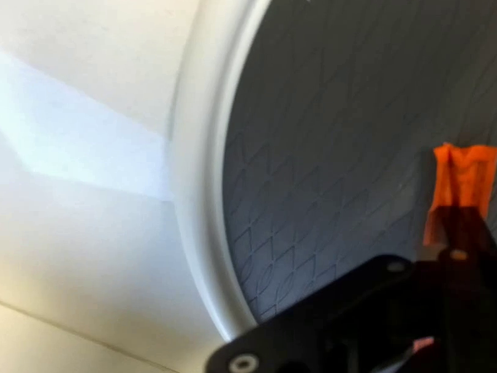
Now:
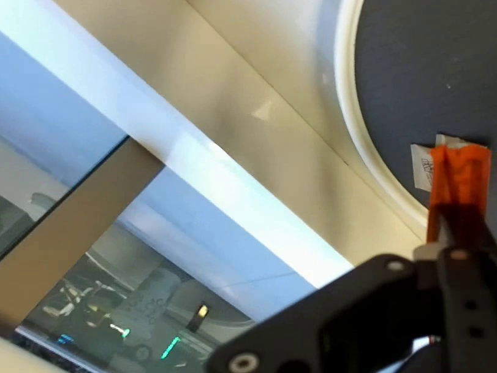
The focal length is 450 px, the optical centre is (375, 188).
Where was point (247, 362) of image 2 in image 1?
on the gripper
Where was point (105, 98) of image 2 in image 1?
out of view
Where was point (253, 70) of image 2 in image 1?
[139, 354]
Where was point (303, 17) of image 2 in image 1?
[165, 276]
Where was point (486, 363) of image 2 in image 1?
on the gripper
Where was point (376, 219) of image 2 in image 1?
out of view
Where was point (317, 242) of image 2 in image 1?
out of view
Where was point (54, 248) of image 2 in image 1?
out of view
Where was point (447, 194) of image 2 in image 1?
moved
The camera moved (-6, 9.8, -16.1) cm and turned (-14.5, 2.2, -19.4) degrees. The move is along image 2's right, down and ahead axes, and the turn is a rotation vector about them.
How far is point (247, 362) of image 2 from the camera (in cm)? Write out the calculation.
In image 1: it moves with the camera, so can't triangulate
Depth by eye ~ 8.6 cm
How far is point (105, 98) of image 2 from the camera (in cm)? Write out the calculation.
In image 1: out of view, so can't triangulate
Depth by eye ~ 43.6 cm
